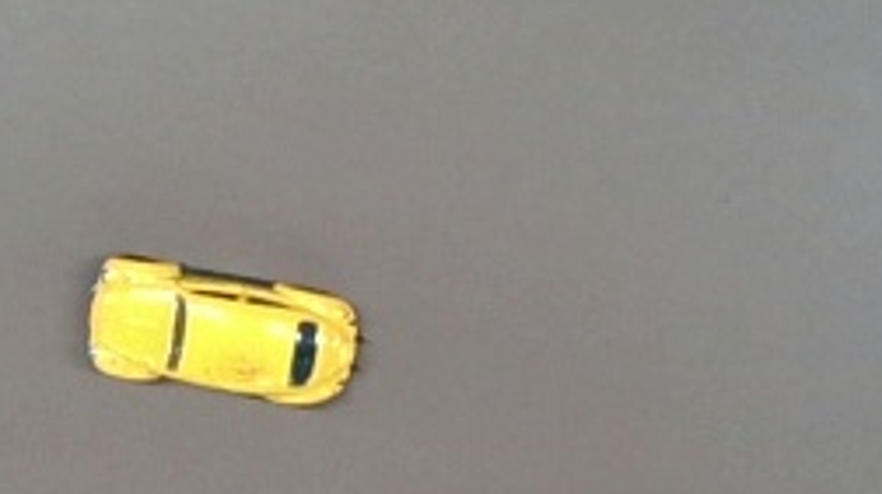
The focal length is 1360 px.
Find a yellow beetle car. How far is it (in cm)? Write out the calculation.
Position in the image: (169, 320)
Endpoints: (93, 312), (356, 353)
Apparent size = √((356 - 93)² + (353 - 312)²) = 266 px
True size ≈ 10.5 cm
Depth = focal length × true size / apparent size = 1360 × 10.5 / 266 = 53.7 cm
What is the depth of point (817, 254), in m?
0.547
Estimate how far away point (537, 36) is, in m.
0.533
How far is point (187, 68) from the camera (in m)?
0.538
